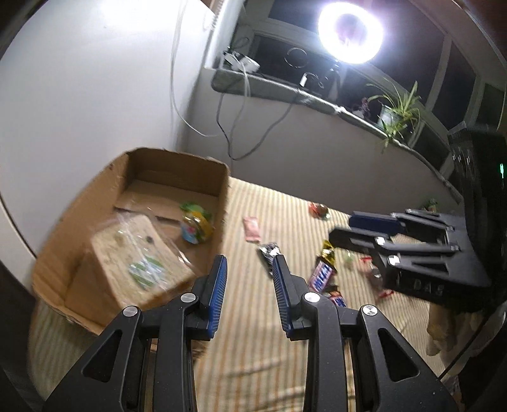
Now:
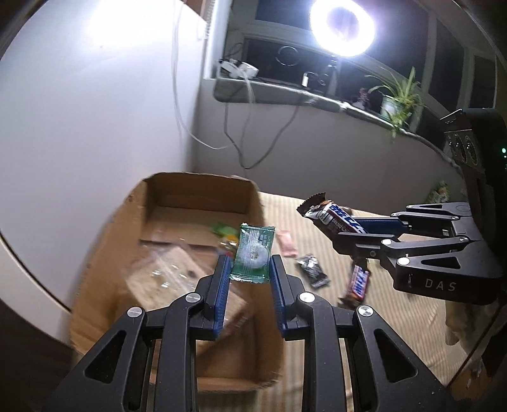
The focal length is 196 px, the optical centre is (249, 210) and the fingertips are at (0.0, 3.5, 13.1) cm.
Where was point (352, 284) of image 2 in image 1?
[313, 279]
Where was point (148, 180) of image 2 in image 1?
[130, 153]
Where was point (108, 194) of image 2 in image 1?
[92, 160]
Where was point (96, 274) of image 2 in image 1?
[65, 227]
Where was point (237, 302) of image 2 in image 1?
[185, 271]
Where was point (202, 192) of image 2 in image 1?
[179, 171]
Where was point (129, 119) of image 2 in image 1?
[122, 96]
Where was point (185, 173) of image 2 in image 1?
[165, 150]
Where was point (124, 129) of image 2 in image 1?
[115, 103]
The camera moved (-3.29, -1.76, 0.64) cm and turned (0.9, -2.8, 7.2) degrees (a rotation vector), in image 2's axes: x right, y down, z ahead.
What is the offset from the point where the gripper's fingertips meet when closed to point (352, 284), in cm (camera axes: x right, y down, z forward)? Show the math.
In image 1: (313, 279)
Lens distortion: too large to triangulate
Depth by eye ≈ 21.5 cm
Right of the camera ≈ 13.3 cm
Down from the camera ≈ 9.6 cm
Offset = (right, down, depth) - fingertips = (13.3, 9.6, 21.5) - (0.0, 3.5, 13.1) = (13.3, 6.1, 8.4) cm
Between the fingers? no
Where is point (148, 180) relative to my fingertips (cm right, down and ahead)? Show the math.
In image 1: (130, 153)
Lens distortion: too large to triangulate
Depth by eye ≈ 25.7 cm
Right of the camera ≈ -15.0 cm
Down from the camera ≈ -4.5 cm
Offset = (right, down, depth) - fingertips = (-15.0, -4.5, 25.7) - (0.0, 3.5, 13.1) = (-15.0, -8.0, 12.6) cm
Between the fingers? no
